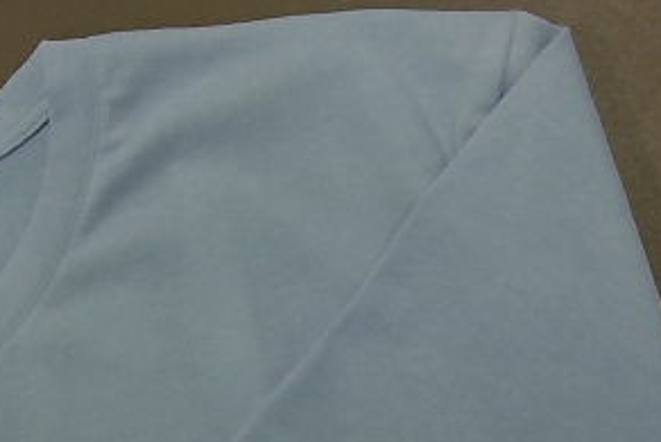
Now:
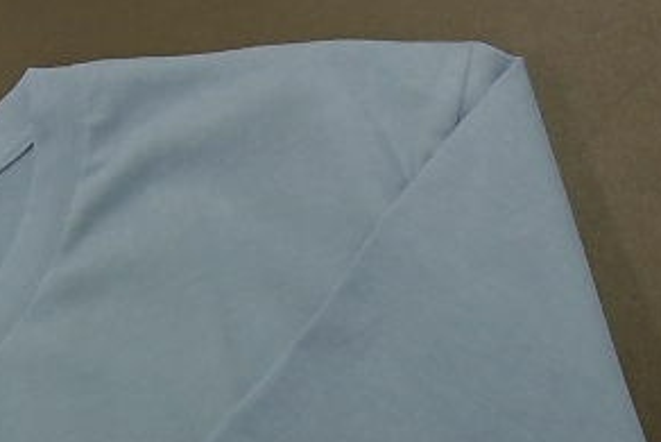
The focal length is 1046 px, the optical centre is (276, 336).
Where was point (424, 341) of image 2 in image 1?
[468, 327]
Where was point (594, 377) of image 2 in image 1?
[651, 365]
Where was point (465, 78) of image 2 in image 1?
[508, 49]
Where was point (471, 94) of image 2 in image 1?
[515, 66]
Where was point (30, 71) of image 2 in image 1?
[44, 43]
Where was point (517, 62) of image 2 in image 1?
[563, 32]
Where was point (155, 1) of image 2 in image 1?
out of view
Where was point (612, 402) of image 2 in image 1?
out of view
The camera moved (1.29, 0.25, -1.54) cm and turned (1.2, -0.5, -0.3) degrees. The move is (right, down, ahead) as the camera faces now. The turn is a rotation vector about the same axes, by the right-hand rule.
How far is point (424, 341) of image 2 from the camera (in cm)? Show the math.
In image 1: (468, 327)
Lens distortion: small
Without the rotation = (468, 327) rotated by (-1.2, 0.5, 0.3) degrees = (477, 350)
Disparity in x = 477 − 424 = 53 px
Pixels from centre = 477 − 276 = 201 px
Depth = (focal length × move right − pixels from centre × move ahead) ÷ disparity = (1046 × 1.29 − 201 × (-1.54)) ÷ 53 = (1349.34 − (-309.54)) ÷ 53 = 1658.88 ÷ 53 = 31.3 cm
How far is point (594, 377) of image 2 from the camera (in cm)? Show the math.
In image 1: (651, 365)
Lens distortion: small
Without the rotation = (651, 365) rotated by (-1.2, 0.5, 0.3) degrees = (661, 389)
Disparity in x = 661 − 594 = 67 px
Pixels from centre = 661 − 276 = 385 px
Depth = (focal length × move right − pixels from centre × move ahead) ÷ disparity = (1046 × 1.29 − 385 × (-1.54)) ÷ 67 = (1349.34 − (-592.9)) ÷ 67 = 1942.24 ÷ 67 = 29.0 cm
